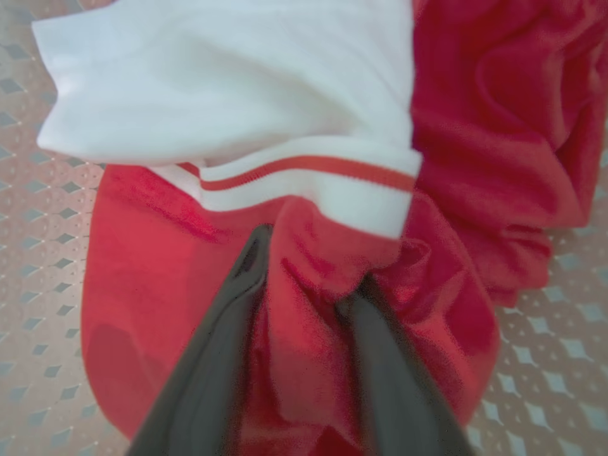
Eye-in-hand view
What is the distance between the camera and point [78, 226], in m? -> 0.136 metres
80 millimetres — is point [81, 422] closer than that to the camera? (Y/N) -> N
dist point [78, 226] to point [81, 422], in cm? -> 8.3 centimetres
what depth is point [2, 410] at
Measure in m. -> 0.105 metres
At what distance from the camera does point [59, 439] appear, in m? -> 0.113 metres
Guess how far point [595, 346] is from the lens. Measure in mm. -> 101 millimetres
